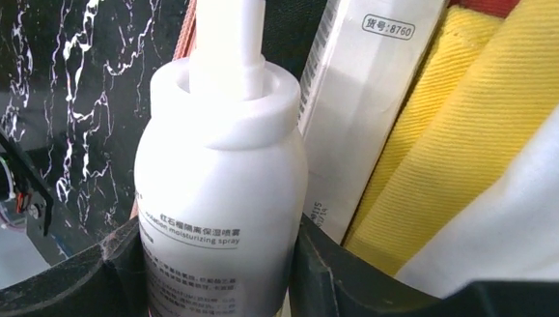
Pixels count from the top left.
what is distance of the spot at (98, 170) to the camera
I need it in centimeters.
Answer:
41.1 centimeters
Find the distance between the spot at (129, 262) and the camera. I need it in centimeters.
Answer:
10.2 centimeters
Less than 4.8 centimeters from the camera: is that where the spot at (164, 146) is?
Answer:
No
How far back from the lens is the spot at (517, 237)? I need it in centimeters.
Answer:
9.8 centimeters
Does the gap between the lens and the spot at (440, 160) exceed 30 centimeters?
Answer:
No
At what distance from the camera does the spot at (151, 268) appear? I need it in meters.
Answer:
0.109 meters
